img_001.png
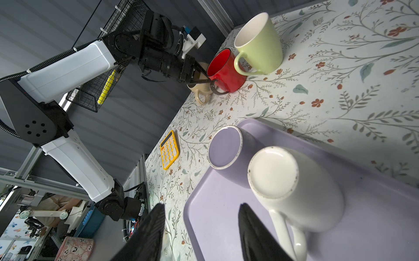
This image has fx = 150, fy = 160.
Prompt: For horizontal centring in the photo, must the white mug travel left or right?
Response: Left

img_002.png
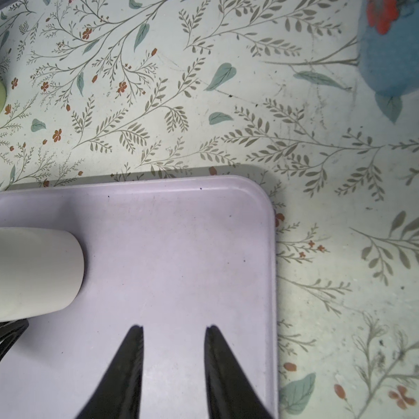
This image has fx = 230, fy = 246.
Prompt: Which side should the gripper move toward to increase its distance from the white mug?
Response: Right

